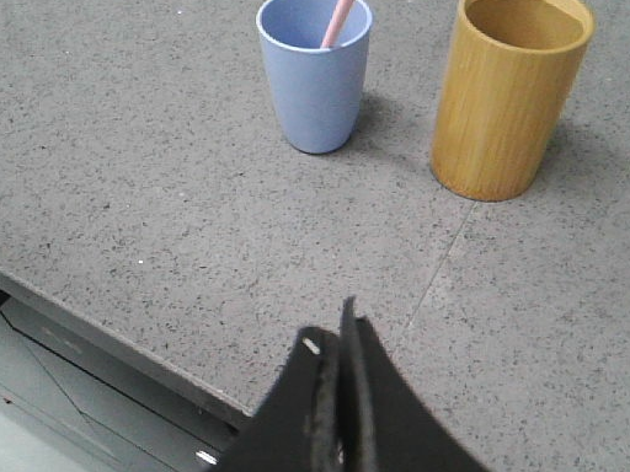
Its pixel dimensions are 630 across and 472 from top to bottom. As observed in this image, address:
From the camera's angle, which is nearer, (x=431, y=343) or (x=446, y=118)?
(x=431, y=343)

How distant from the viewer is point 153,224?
43.4 centimetres

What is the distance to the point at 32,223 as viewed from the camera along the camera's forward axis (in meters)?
0.44

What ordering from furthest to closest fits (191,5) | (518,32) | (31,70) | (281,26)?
1. (191,5)
2. (31,70)
3. (281,26)
4. (518,32)

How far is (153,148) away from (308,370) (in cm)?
41.8

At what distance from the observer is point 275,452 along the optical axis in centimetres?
7.4

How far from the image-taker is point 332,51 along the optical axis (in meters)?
0.38

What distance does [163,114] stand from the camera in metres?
0.51

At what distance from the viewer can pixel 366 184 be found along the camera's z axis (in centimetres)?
45.3

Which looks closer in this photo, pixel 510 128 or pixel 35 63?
pixel 510 128

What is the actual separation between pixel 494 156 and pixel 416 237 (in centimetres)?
7.6

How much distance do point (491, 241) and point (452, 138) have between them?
76mm

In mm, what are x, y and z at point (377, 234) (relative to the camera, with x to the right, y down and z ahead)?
(44, -1, 423)

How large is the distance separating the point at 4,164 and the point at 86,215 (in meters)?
0.09

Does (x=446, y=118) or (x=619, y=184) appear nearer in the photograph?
(x=446, y=118)

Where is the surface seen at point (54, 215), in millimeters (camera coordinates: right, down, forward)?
(-186, -15, 440)

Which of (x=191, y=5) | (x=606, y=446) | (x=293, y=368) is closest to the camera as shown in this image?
(x=293, y=368)

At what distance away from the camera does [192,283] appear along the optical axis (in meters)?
0.40

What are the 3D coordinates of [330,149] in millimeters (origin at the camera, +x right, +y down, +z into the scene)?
(12, -68, 469)

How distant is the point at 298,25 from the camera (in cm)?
44.4

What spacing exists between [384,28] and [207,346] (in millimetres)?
364

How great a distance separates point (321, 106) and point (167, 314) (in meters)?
0.17

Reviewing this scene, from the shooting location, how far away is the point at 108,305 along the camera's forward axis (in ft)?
1.29
